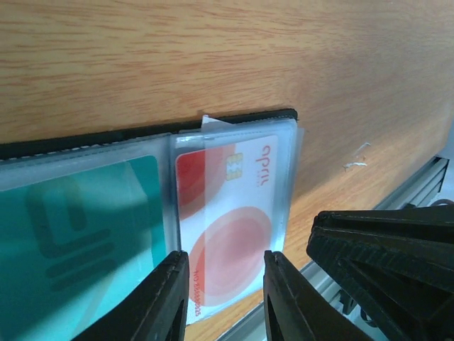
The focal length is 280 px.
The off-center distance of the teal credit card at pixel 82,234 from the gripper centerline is 1.7 in to the left.
